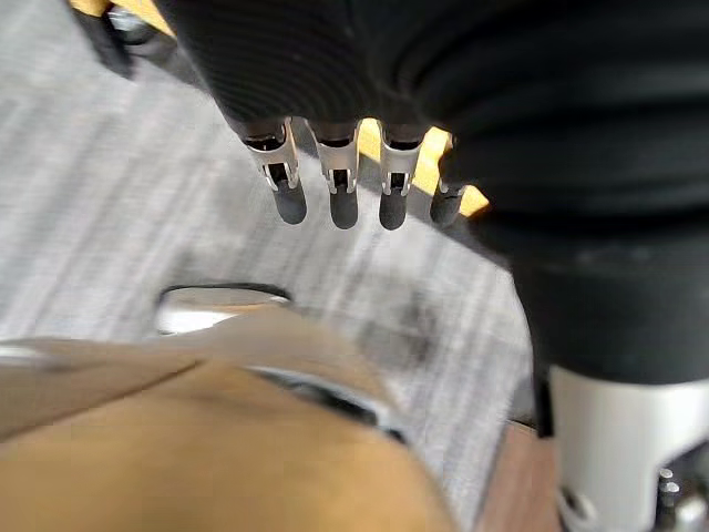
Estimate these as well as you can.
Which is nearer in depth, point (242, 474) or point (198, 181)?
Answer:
Point (242, 474) is nearer the lens.
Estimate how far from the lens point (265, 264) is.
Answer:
53.0cm or so.
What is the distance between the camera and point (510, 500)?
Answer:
I'd say 53.8cm.
